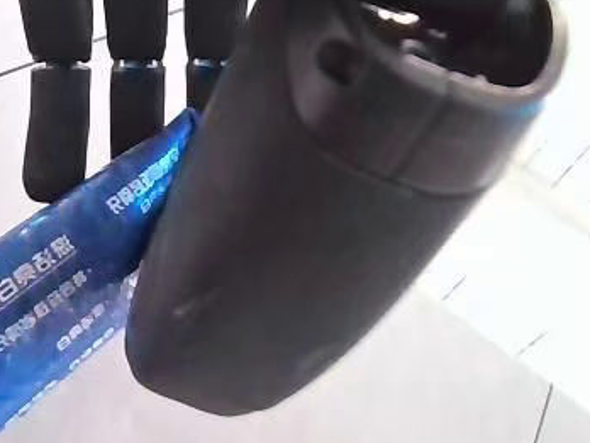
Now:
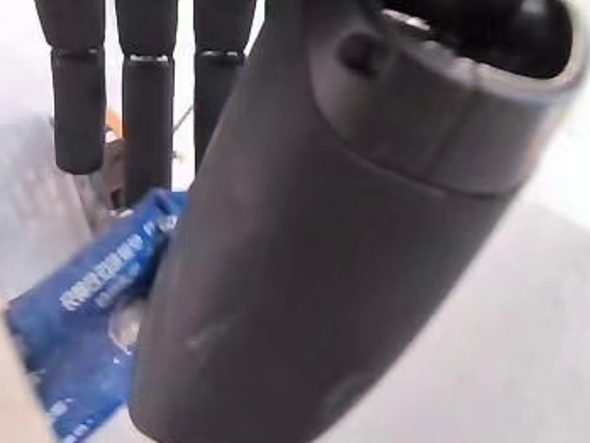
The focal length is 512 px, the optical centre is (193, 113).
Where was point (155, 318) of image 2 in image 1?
moved
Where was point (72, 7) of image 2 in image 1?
on the gripper
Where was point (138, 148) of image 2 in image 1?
moved
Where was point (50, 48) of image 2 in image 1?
moved
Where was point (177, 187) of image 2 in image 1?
moved
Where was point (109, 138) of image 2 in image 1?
moved
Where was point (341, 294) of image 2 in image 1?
on the gripper
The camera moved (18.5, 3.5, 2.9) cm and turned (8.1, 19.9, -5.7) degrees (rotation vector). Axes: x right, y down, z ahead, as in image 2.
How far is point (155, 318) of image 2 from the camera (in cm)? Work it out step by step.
Match in image 1: it moved, so can't triangulate
Estimated depth ≈ 7.1 cm
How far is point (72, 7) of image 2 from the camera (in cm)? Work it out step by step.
Match in image 1: it moves with the camera, so can't triangulate
Estimated depth ≈ 5.4 cm
